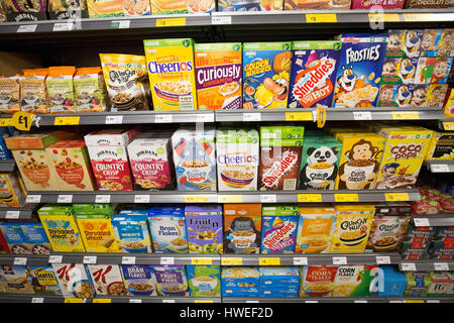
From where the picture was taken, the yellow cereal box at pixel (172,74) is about one hundred six centimetres away.
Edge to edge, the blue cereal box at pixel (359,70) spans seventeen centimetres.
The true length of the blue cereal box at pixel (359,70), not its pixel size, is thirty centimetres.
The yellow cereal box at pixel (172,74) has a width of eighteen centimetres.
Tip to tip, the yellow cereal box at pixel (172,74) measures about twenty-nine centimetres.
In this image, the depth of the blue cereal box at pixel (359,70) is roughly one hundred four centimetres.
